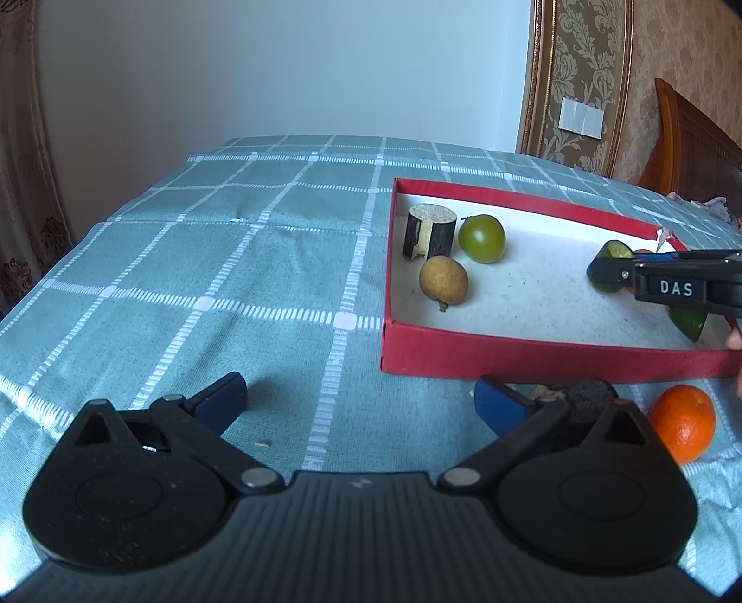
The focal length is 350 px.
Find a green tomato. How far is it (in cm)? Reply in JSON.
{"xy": [480, 233], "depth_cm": 22.2}
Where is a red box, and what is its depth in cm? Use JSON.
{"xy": [421, 346], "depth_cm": 14.3}
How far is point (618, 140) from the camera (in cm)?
74.8
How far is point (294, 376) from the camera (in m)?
0.161
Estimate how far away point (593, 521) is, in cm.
4.0
